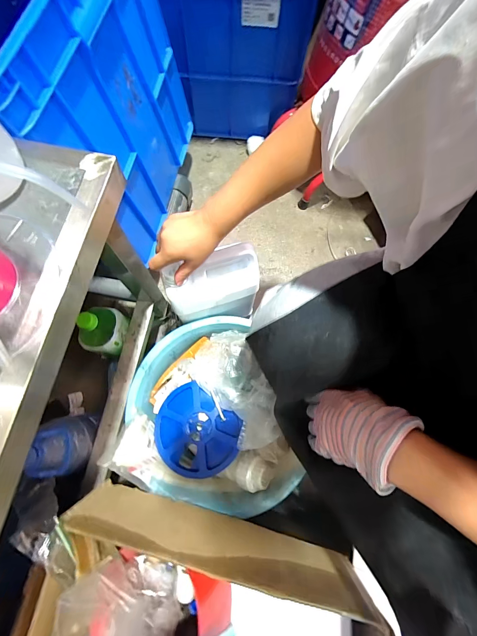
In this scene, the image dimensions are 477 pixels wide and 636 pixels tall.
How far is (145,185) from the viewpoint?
587 mm

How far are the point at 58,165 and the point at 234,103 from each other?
0.719 meters

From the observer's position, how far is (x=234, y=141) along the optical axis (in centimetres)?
88.0

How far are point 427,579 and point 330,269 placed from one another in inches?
12.84

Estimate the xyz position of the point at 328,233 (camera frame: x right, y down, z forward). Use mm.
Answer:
(260, -244, 804)

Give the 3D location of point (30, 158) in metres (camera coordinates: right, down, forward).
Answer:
(-0.221, -0.170, 0.295)

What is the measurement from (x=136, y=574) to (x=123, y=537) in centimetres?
11.8

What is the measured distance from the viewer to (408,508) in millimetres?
279

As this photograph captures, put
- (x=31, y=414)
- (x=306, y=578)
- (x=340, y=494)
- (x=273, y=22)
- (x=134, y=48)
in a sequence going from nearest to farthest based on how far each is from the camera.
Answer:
1. (x=31, y=414)
2. (x=340, y=494)
3. (x=306, y=578)
4. (x=134, y=48)
5. (x=273, y=22)

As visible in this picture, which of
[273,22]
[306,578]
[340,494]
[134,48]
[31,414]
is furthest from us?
[273,22]

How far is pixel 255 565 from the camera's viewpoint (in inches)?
14.71

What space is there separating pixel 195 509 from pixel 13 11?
1.009m

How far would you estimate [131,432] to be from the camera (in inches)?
20.07

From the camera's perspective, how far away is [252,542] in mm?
423

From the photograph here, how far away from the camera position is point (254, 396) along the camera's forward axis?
49.1cm

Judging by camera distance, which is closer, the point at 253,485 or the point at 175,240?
the point at 175,240

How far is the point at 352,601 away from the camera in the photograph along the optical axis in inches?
14.02

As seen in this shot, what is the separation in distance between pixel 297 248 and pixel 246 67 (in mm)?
470

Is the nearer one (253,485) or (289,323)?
(289,323)

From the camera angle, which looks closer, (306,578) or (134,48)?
(306,578)

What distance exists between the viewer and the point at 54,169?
0.973 ft

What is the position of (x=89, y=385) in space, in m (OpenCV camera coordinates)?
(-0.362, 0.163, 0.673)

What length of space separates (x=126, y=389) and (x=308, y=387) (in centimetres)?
36.7
